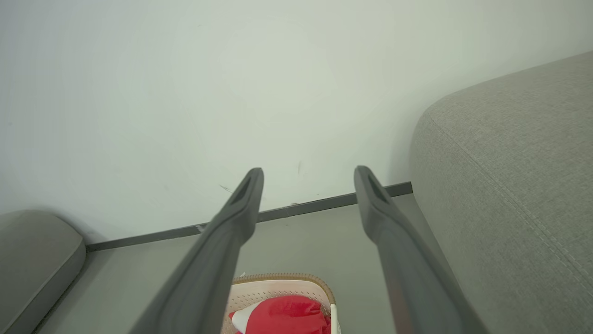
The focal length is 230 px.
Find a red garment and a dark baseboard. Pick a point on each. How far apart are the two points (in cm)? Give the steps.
Red garment: pixel (289, 314), depth: about 42.0 cm
Dark baseboard: pixel (400, 189), depth: about 66.6 cm
Difference in the image plane: about 37.9 cm
Depth difference = 66.6 - 42.0 = 24.6 cm
Straight-line distance = sqrt(difference in the image plane^2 + depth difference^2) = sqrt(37.9^2 + 24.6^2) = 45.2 cm
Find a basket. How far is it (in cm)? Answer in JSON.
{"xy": [254, 288], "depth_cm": 47.7}
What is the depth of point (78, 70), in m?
0.537
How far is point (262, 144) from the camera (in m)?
0.620
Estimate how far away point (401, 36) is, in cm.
44.0
